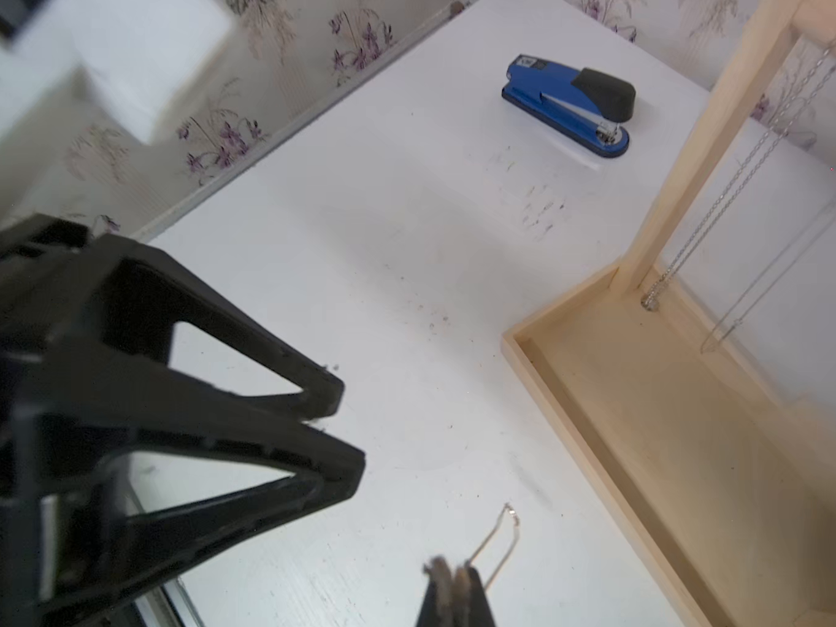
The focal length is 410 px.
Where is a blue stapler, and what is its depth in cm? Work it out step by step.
Pixel: (581, 102)
Endpoints: (507, 78), (621, 121)
Span in the image = √((621 - 507)² + (121 - 78)²) = 122 px
Actual span ≈ 13.7 cm
Distance from the camera = focal length · actual span / span in the image = 410 · 13.7 / 122 = 46.0 cm
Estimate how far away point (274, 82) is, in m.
0.521
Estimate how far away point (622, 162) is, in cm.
44.4
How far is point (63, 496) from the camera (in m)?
0.082
